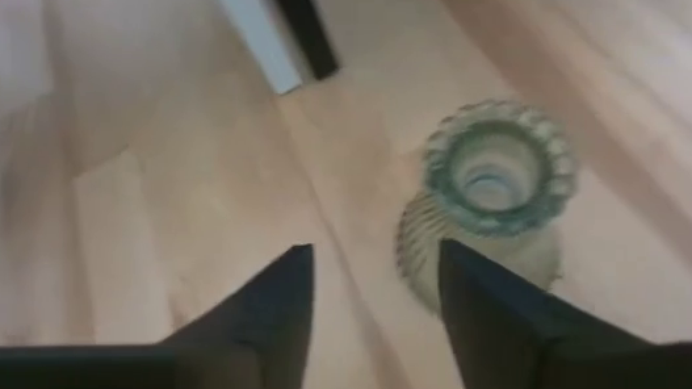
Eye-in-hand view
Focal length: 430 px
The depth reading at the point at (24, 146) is 0.28 meters.
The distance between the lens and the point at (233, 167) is 0.24 meters.
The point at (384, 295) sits 0.19 meters from the camera.
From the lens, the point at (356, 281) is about 0.20 meters away.
